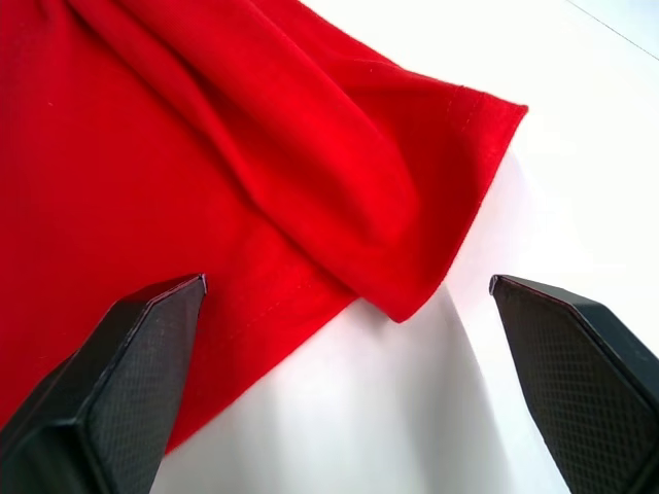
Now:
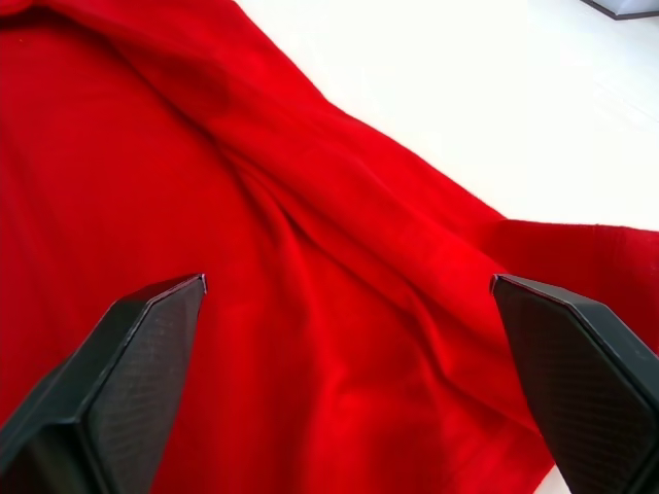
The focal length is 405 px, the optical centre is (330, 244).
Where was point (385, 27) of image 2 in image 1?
out of view
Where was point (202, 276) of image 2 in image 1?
on the gripper
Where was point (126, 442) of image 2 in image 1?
on the gripper
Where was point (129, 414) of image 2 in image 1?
on the gripper
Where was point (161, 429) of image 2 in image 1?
on the gripper
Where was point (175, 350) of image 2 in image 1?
on the gripper
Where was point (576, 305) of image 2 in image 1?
on the gripper
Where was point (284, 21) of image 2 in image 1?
out of view
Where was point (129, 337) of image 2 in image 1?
on the gripper
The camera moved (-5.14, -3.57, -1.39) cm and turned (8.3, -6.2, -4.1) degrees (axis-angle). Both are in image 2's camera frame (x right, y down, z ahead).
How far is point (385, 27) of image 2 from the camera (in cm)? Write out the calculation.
In image 1: out of view, so can't triangulate
Estimated depth ≈ 28.5 cm
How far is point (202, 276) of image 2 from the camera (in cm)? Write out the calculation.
In image 1: it moves with the camera, so can't triangulate
Estimated depth ≈ 10.1 cm
